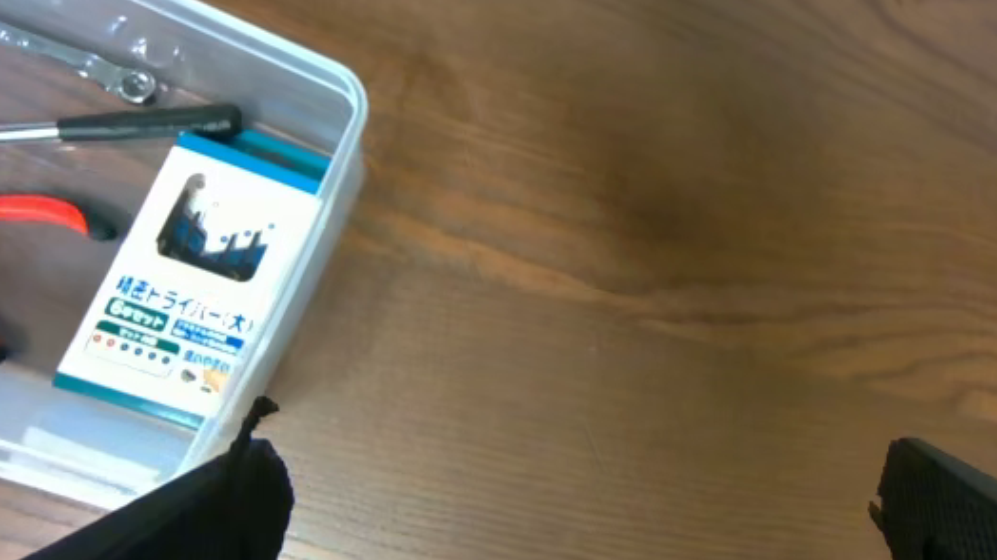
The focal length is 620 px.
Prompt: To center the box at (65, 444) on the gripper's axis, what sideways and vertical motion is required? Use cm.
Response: To center the box at (65, 444) on the tool axis, the gripper moves 24.7 cm left and 12.9 cm down.

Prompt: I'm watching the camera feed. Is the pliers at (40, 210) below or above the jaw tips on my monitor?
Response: In the photo, the pliers at (40, 210) is above the jaw tips.

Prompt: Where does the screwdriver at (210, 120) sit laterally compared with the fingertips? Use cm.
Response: 19.6 cm left, more or less.

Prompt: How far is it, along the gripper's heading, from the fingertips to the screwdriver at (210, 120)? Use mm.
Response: The screwdriver at (210, 120): 251 mm.

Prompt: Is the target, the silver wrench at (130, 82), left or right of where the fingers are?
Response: Pretty sure it's left.

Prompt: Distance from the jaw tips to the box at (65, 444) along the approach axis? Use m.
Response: It's 0.157 m.

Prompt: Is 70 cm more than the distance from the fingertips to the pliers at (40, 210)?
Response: Yes.

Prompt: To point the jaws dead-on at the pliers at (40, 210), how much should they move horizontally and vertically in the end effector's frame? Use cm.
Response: Aligning the claw with the pliers at (40, 210) in the tool frame takes 26.6 cm left and 3.0 cm down.

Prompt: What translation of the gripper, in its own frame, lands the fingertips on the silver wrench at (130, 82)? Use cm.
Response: In the end effector's own frame, reaching the silver wrench at (130, 82) takes a move of 24.1 cm left, 2.4 cm up and 26.3 cm forward.

